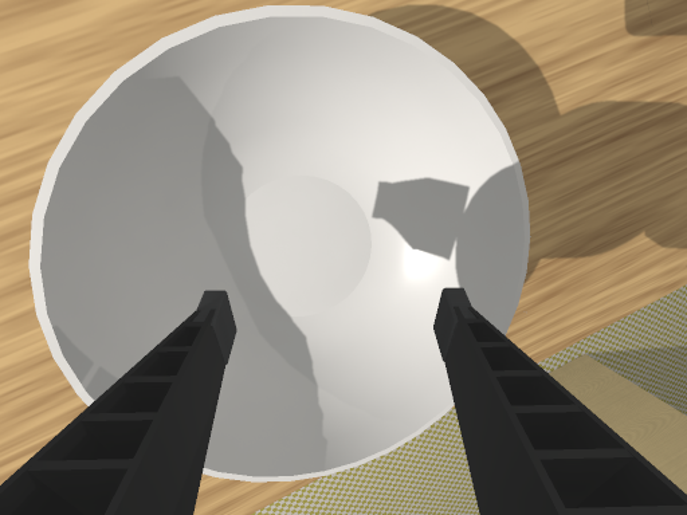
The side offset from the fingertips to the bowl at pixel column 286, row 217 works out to 1.0 inches to the left.
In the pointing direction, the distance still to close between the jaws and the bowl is 3.0 inches.
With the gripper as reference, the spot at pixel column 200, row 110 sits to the left.
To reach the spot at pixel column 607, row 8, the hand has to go right.
